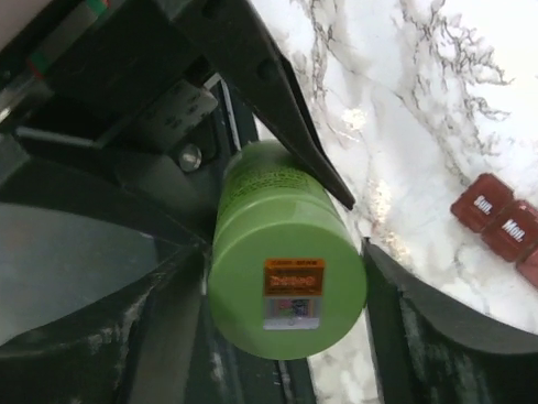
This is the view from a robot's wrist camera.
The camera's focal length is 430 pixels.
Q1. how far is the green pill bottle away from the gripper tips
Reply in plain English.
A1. Straight-line range from the fingertips to the green pill bottle: 0.021 metres.

